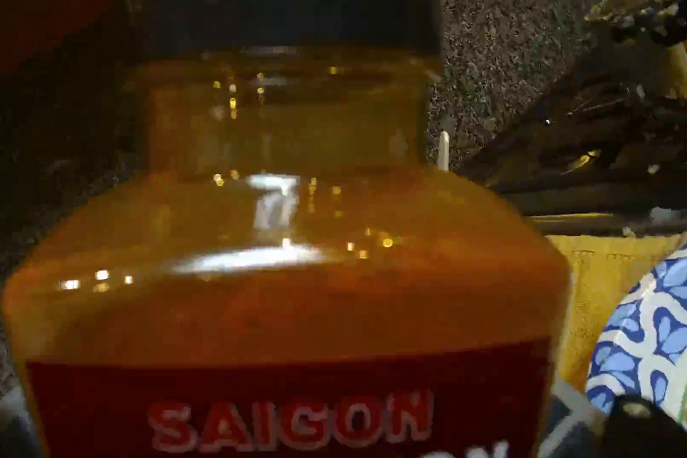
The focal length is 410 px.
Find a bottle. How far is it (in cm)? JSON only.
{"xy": [283, 344], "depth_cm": 5.0}
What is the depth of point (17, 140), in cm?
45.5
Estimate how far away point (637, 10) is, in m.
0.21
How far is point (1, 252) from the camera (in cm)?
44.7
